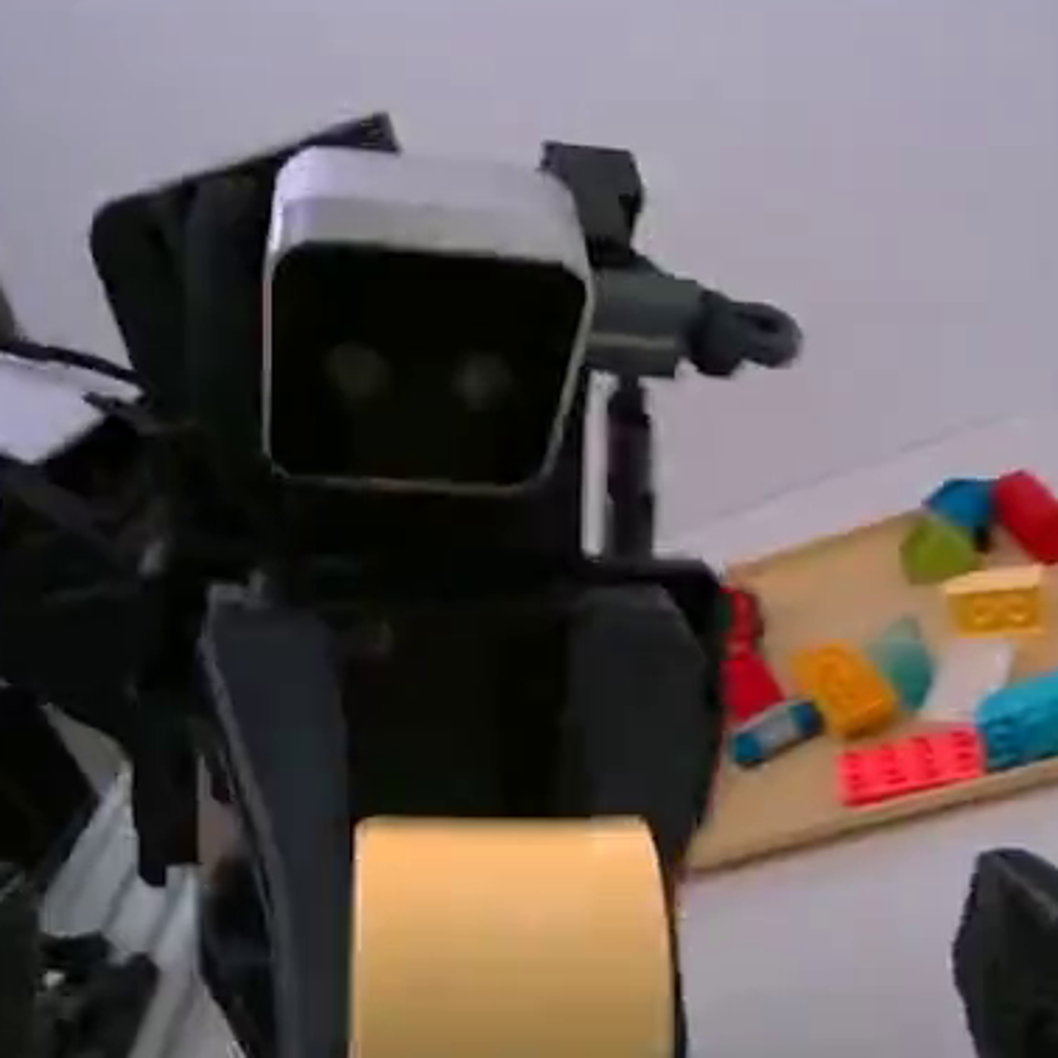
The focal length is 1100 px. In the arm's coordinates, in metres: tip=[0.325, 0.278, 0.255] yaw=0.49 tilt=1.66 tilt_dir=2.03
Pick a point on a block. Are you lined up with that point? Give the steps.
Block: pixel (516, 967)
Going straight down, the gripper lands at: (561, 1033)
Error right in the picture: about -0.003 m
Error up in the picture: about 0.006 m
Picture right, in the arm's axes = (cos(yaw), sin(yaw)) = (cos(0.49), sin(0.49)) = (0.882, 0.471)
Picture up, in the arm's axes = (-sin(yaw), cos(yaw)) = (-0.471, 0.882)
Move = error right * picture right + error up * picture up = -0.003 * (0.882, 0.471) + 0.006 * (-0.471, 0.882) = (-0.005, 0.004) m
Target = tip + move = (0.325, 0.278) + (-0.005, 0.004) = (0.320, 0.282) m
Distance to move = sqrt((-0.005)^2 + 0.004^2) = 0.006 m
Lined up (within 0.02 m)? 0.006 < 0.02, so yes
